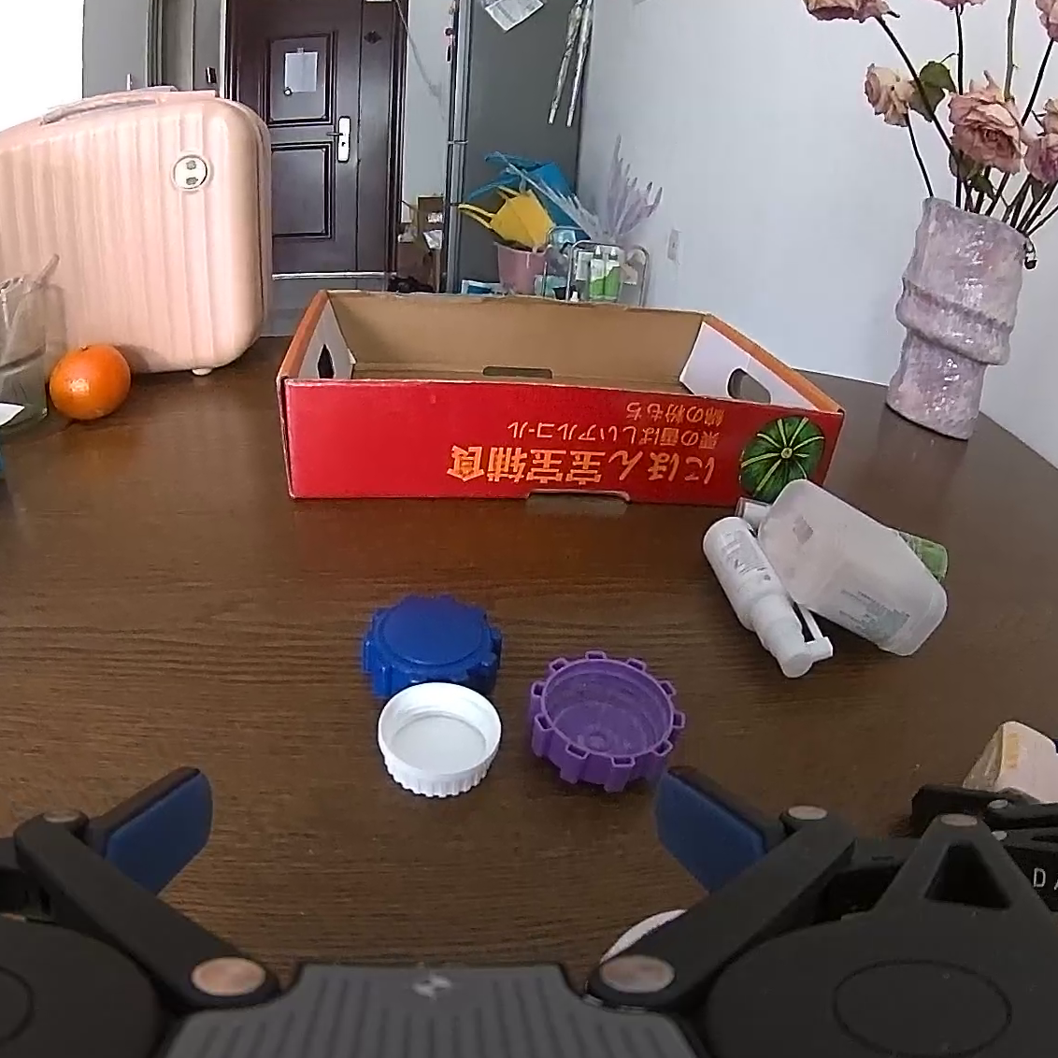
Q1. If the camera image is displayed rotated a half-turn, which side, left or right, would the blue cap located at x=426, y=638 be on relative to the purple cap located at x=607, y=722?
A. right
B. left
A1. A

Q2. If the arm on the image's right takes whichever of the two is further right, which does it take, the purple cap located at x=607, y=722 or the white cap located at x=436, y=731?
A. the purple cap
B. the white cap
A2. A

